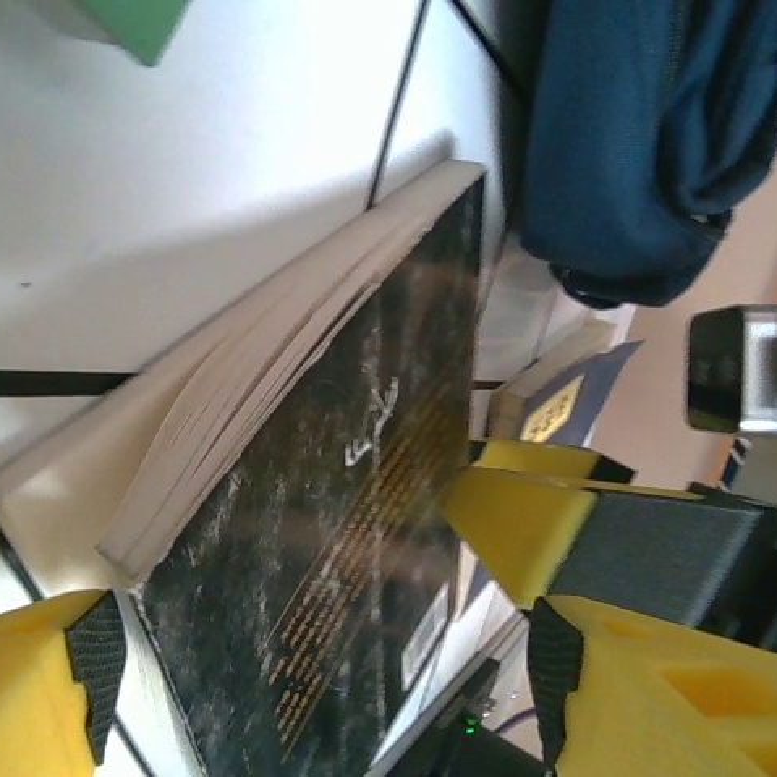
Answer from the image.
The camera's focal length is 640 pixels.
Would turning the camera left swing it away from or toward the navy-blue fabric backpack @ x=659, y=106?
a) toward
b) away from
b
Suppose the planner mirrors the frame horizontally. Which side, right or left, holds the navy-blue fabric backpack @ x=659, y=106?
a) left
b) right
a
